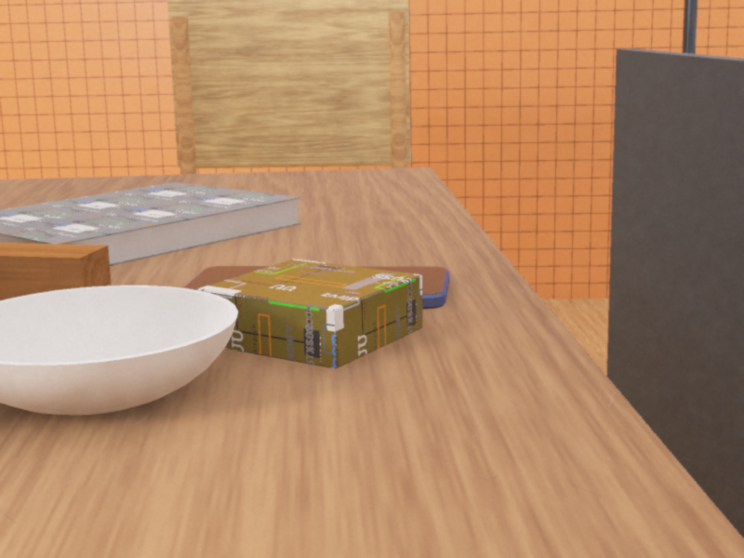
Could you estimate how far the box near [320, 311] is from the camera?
500 millimetres
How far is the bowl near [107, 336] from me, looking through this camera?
520 millimetres
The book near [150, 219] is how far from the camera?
772 millimetres
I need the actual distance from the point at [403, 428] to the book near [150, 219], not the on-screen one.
394 millimetres
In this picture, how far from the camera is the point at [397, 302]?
542 millimetres
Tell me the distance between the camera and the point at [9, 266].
606 millimetres
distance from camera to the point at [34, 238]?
714 millimetres
